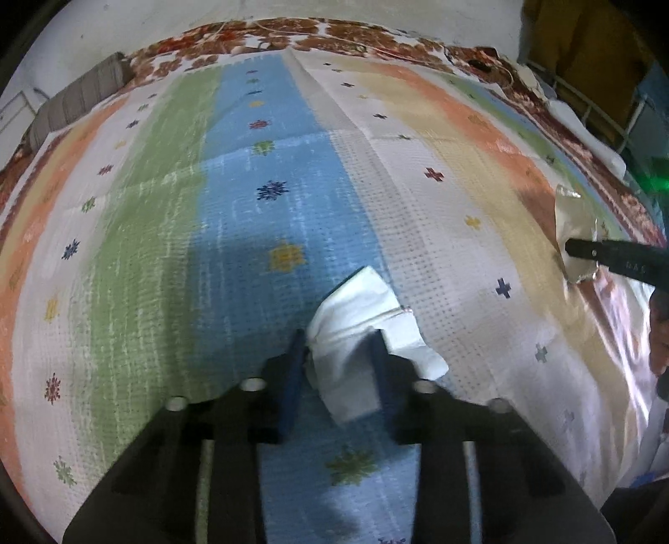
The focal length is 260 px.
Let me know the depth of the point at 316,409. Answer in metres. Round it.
0.11 m
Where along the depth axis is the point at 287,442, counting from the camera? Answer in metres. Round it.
0.10 m
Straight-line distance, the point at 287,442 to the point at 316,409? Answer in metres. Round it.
0.02 m
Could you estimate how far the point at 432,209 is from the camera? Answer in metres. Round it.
0.18 m
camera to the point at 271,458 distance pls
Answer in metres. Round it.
0.09 m
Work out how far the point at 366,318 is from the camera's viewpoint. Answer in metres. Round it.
0.12 m
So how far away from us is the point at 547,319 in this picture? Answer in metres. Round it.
0.15 m
